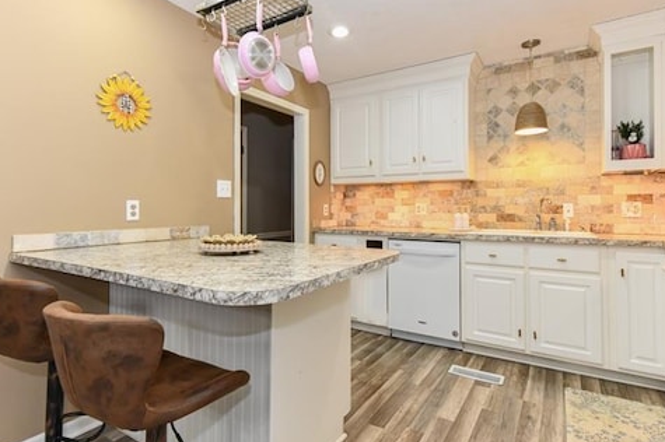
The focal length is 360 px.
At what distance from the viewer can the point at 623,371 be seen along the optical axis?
2345mm

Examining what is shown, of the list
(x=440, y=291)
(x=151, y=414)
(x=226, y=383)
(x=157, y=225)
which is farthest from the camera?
(x=440, y=291)

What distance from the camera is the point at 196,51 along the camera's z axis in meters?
2.35

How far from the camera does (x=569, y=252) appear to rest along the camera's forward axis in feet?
8.07

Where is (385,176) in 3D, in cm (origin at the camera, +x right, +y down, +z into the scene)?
(53, -45, 353)

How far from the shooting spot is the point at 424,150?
10.8ft

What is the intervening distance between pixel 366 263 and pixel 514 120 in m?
2.68

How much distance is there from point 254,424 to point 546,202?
2872mm

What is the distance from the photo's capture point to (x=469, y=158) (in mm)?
3143

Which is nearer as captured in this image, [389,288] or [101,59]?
[101,59]

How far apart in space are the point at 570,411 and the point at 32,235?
290cm

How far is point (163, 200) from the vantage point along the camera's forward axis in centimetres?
223

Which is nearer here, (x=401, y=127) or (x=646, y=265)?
(x=646, y=265)

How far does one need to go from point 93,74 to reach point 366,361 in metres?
2.51

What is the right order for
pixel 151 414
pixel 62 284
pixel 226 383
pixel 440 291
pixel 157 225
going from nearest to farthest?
pixel 151 414
pixel 226 383
pixel 62 284
pixel 157 225
pixel 440 291

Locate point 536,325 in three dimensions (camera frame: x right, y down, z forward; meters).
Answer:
(1.44, 0.72, 2.58)

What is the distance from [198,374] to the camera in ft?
3.88

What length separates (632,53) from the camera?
2.53 meters

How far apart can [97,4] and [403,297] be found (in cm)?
286

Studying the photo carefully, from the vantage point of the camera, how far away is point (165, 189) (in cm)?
225

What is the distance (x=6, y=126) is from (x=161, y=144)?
73 centimetres

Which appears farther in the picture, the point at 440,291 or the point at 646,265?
the point at 440,291

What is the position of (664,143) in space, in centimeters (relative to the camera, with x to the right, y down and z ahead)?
(224, -53, 237)
